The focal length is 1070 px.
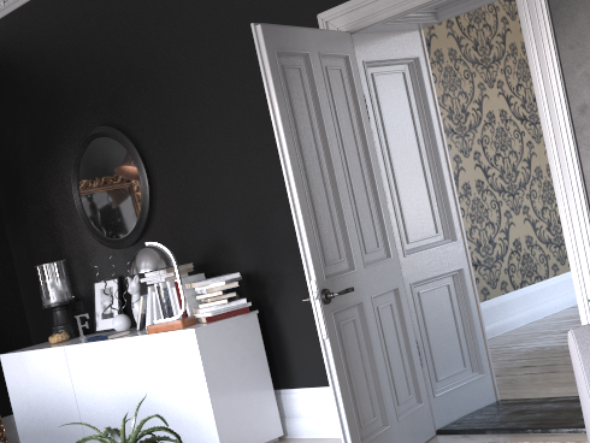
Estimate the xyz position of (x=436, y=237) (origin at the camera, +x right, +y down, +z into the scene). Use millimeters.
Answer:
(853, 106, 6672)

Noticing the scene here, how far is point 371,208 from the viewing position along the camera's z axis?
6.09 metres

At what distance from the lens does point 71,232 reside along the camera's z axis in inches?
330

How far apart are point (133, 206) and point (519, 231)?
4193 mm

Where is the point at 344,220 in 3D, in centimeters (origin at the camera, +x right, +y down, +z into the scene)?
(26, 0, 573)

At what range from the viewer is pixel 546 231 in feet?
35.2

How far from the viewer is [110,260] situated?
7.68 metres

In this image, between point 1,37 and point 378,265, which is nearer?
point 378,265

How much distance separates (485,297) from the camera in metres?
9.85

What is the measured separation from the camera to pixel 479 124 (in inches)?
401

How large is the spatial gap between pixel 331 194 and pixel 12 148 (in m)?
4.01

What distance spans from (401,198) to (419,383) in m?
1.11

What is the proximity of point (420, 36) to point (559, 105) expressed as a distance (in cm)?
155

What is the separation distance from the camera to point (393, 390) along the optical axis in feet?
19.4

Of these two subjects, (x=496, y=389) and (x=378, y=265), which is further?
(x=496, y=389)

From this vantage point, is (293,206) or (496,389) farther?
(496,389)

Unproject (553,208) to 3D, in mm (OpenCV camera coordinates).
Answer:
(2500, -105, 10864)

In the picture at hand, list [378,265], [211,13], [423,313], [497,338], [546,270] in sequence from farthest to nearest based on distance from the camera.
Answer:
[546,270] > [497,338] > [211,13] > [423,313] > [378,265]

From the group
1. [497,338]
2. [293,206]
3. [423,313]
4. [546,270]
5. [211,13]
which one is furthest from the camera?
[546,270]

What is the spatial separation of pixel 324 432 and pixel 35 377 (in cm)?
242

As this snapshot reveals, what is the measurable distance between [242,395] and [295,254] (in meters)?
0.96

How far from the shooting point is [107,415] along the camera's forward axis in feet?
24.0

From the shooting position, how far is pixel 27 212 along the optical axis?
8.78 metres
